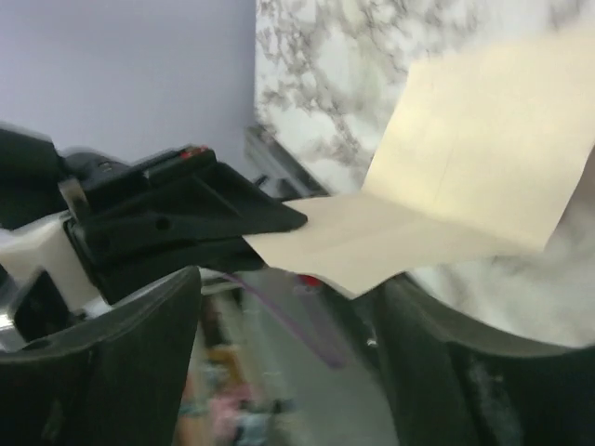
**Question:** Between the point at (536, 17) and the point at (115, 313), what's the distance? Answer in metres. Number only.
**Answer:** 0.232

**Question:** Between the point at (306, 195) and the point at (305, 78), what's the distance? Answer in metres. Number only.
**Answer:** 0.149

**Question:** Between the point at (541, 148) and the point at (375, 251), what's the distance? Answer in metres. Number only.
**Answer:** 0.103

**Question:** Report the depth value at the point at (541, 148). Answer in metres. Number only.
**Answer:** 0.186

**Question:** I want to know how far the point at (171, 221) is from the camera. Answer in metres. Number only.
**Answer:** 0.205

**Question:** Is the point at (305, 78) more distant from the camera than 0.2 metres?
**Answer:** yes

**Question:** depth of the point at (306, 195)
Answer in metres. Number only.
**Answer:** 0.498

**Question:** Does the point at (115, 313) lie beyond 0.04 metres of the camera?
**Answer:** yes

